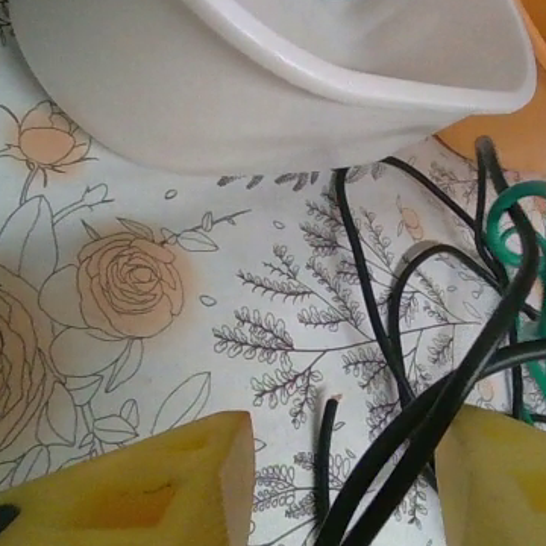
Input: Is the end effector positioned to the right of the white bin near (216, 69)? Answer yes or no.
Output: Yes.
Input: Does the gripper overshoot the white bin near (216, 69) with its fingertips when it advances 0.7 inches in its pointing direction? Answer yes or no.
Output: No.
